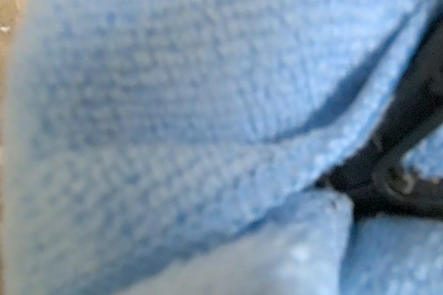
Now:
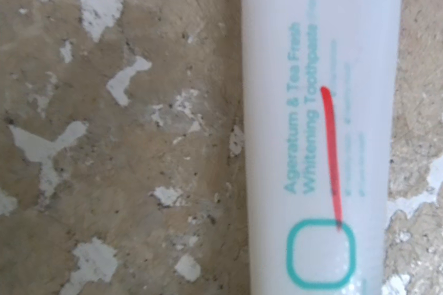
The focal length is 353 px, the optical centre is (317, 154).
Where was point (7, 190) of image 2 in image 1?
out of view
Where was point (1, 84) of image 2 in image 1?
out of view
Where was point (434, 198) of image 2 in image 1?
hidden
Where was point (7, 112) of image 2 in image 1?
out of view
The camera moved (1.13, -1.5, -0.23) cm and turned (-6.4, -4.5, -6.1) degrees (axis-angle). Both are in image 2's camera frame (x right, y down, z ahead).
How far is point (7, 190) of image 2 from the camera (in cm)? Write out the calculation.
Match in image 1: out of view, so can't triangulate
Estimated depth: about 10.7 cm
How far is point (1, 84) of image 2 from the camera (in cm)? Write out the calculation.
Match in image 1: out of view, so can't triangulate
Estimated depth: about 10.9 cm
